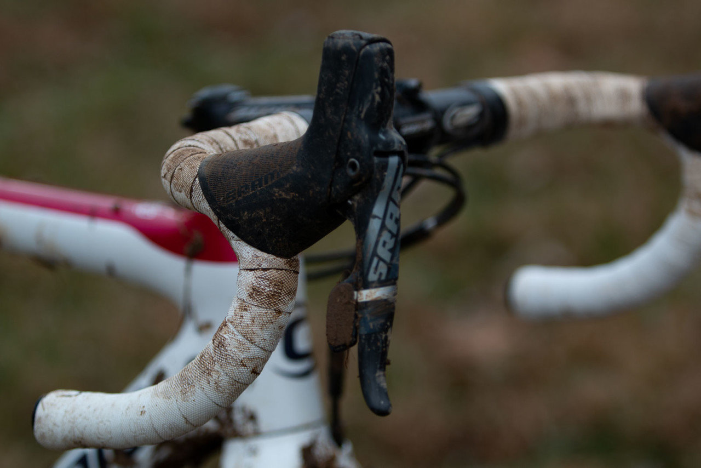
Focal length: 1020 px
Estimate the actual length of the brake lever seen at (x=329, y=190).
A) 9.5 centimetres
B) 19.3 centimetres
B) 19.3 centimetres

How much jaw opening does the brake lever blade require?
2.3 centimetres

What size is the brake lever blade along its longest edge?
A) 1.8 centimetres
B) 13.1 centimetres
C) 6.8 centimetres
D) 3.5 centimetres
B) 13.1 centimetres

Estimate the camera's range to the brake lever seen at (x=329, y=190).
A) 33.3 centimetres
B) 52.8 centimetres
B) 52.8 centimetres

